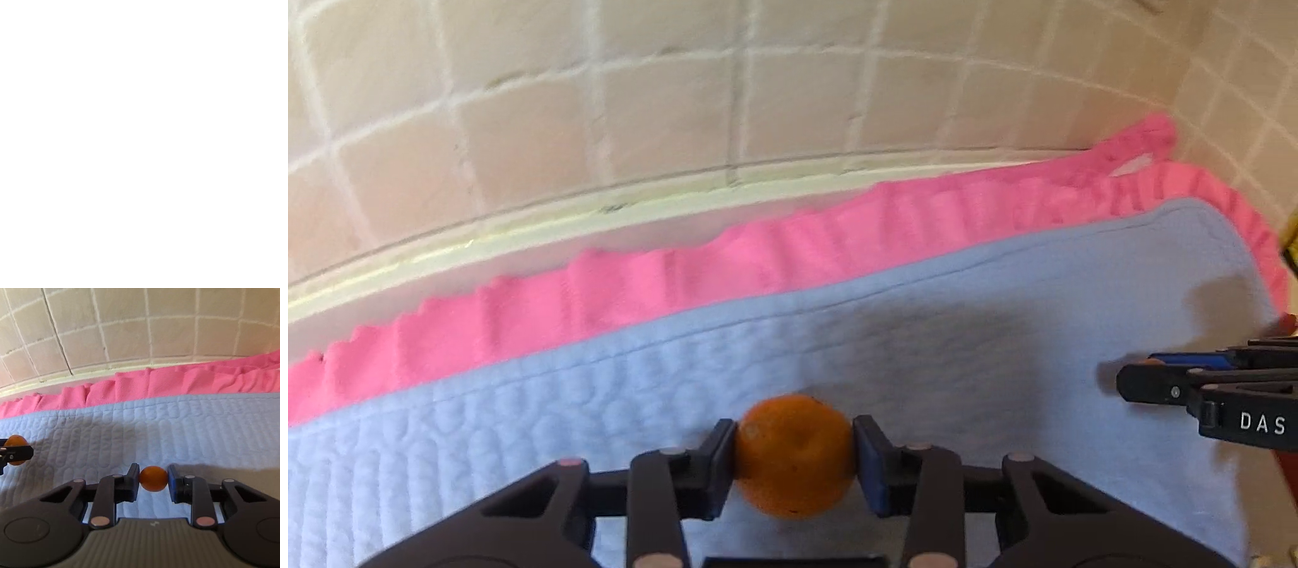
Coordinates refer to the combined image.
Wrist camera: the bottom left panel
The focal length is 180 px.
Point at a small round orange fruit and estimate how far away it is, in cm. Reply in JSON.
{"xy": [153, 479], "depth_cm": 12.6}
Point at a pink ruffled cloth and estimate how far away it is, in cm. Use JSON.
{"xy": [177, 382], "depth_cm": 27.1}
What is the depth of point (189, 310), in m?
0.226
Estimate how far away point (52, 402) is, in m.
0.272
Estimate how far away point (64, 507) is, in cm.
6.0
